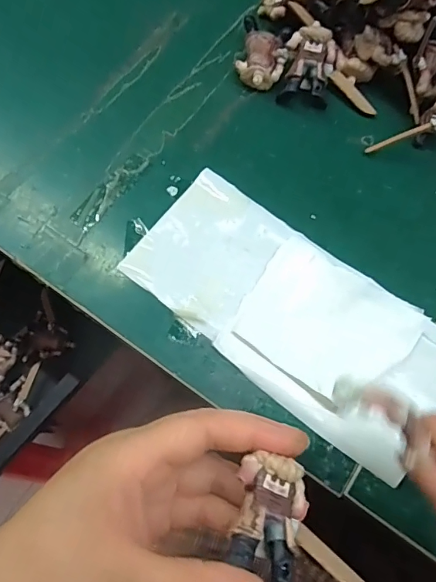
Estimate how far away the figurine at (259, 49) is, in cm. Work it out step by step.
Endpoints: (254, 17), (240, 81)
Real size ≈ 5.1 cm
Size in the image = √((254 - 240)² + (81 - 17)²) = 66 px
Focal length ≈ 450 px
Distance from the camera = focal length × real size / size in the image = 450 × 5.1 / 66 = 34.8 cm
